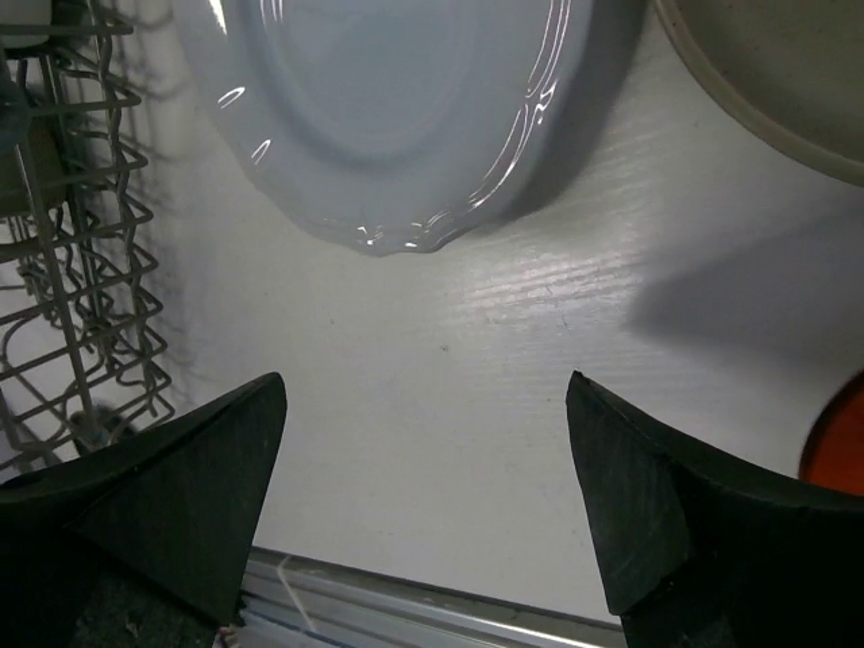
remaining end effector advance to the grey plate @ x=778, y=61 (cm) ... 3.4
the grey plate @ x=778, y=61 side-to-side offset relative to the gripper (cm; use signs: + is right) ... 7.7
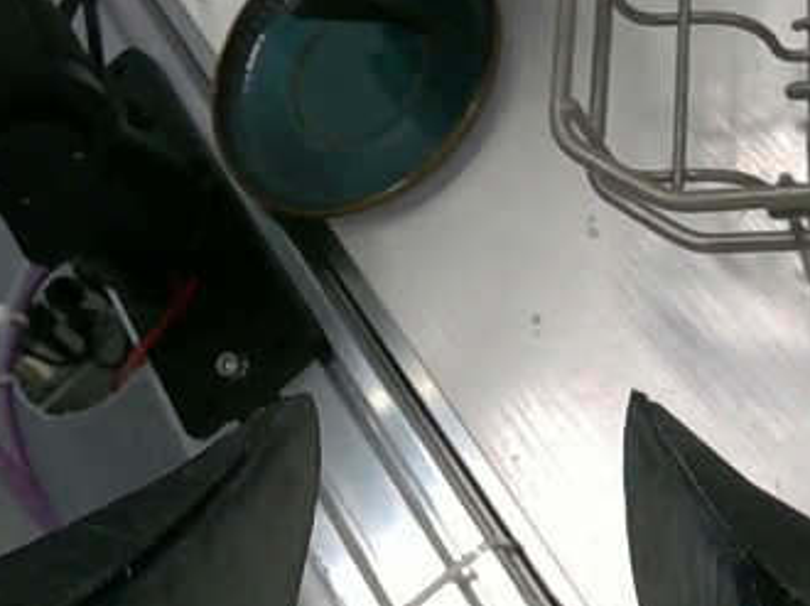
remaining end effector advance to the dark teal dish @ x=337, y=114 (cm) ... 24.9
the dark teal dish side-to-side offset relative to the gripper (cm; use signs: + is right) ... -6.7
